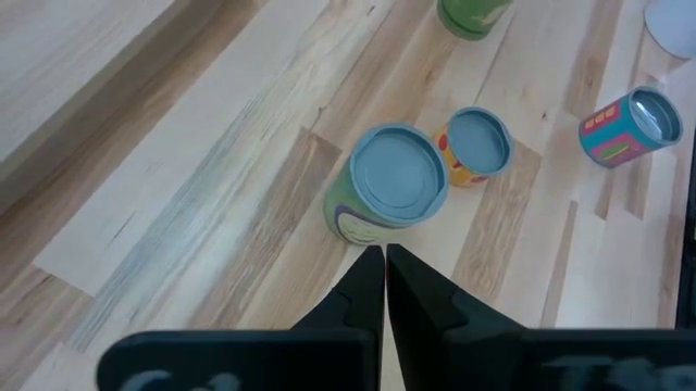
If the green can near 470,16 gets towed away from the middle of the image, which side goes first, left or right?
[A] right
[B] left
[A]
When handing tools across in bottom-to-top image order, which of the green can near 470,16 or the tall can near 634,126 passes over first?
[A] the tall can
[B] the green can
[A]
If I tell someone standing where the camera is to look right of the tall can near 634,126 to find the green can near 470,16, is that correct advice?
[A] no
[B] yes
[A]
After rotating the image 180 degrees, does the tall can near 634,126 appear to the left of the orange can near 472,140?
[A] yes
[B] no
[A]
